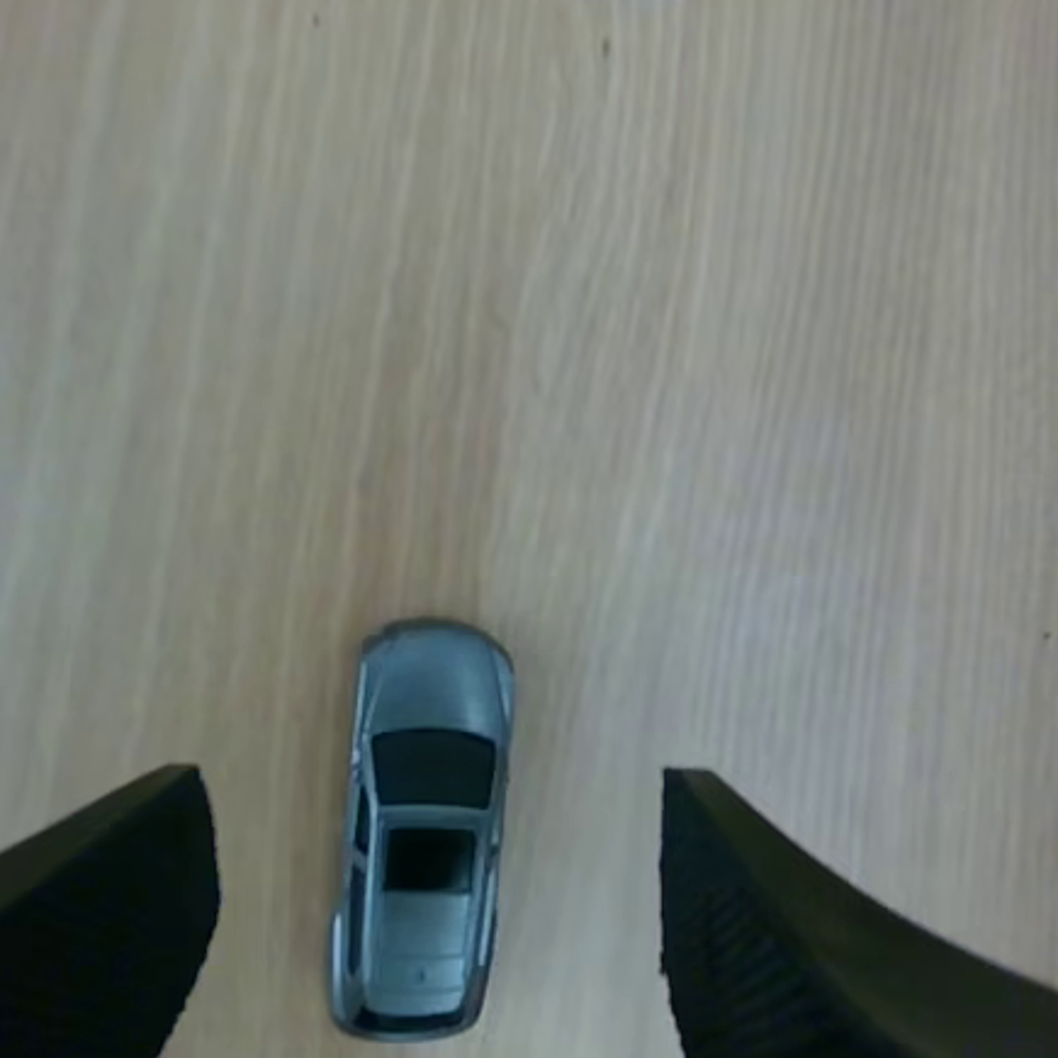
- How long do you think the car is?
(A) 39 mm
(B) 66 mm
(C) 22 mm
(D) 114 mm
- (B)
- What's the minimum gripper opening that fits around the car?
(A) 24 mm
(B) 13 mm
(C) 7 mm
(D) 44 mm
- (A)
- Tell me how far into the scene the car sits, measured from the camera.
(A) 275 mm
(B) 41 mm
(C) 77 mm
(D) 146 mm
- (D)
